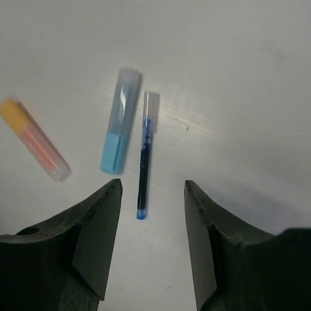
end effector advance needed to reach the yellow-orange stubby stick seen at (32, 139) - 12.5 cm
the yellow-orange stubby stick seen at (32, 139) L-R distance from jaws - 14.9 cm to the left
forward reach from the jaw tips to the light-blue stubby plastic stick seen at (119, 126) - 12.2 cm
